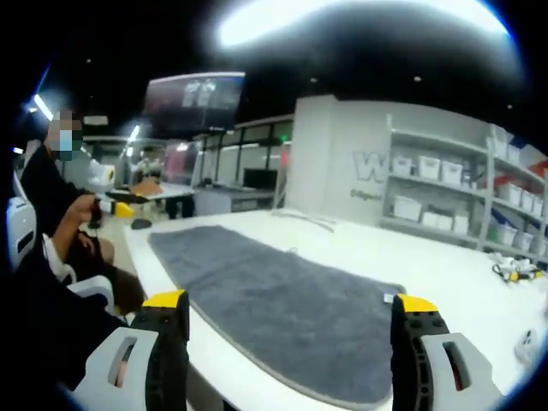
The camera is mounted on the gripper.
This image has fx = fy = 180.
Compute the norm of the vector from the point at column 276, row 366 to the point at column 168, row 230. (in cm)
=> 62.2 cm
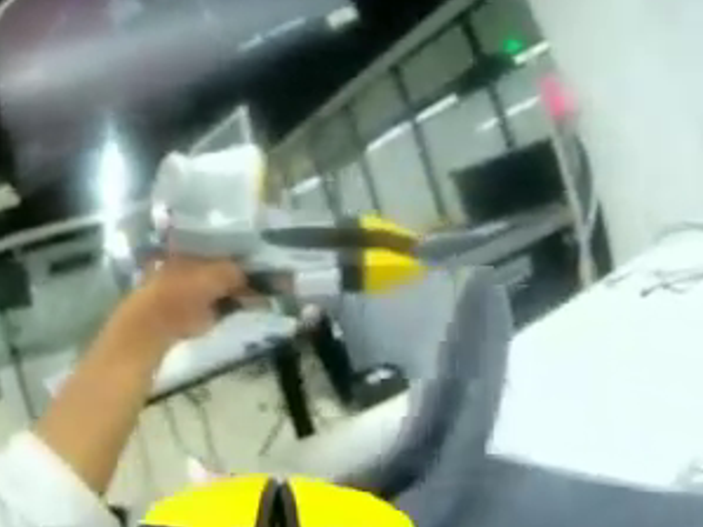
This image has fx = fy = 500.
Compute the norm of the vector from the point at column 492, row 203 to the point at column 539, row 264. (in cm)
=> 107.0 cm
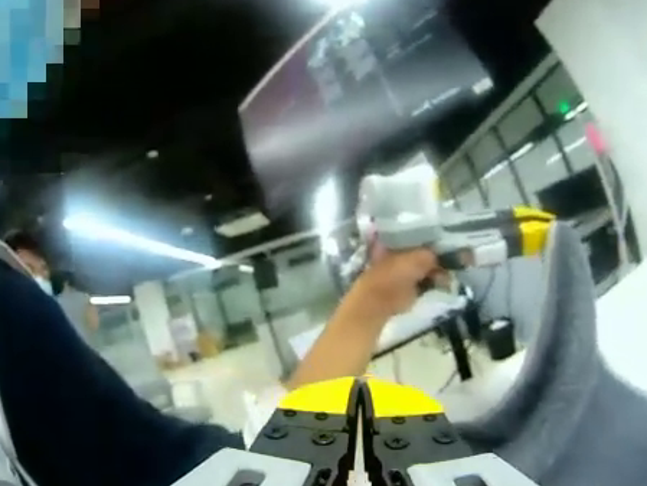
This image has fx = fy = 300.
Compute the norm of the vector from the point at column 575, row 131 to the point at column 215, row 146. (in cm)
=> 399.4 cm
